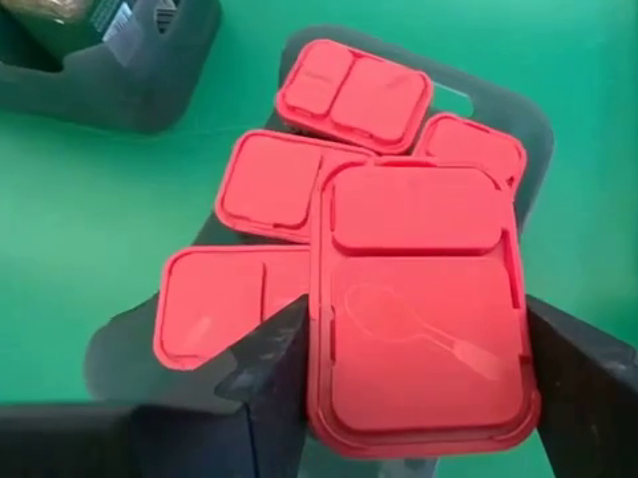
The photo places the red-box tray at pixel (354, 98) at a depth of 19 cm.
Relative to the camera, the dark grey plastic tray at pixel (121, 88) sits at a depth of 24 cm.
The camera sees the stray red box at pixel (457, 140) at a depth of 19 cm.
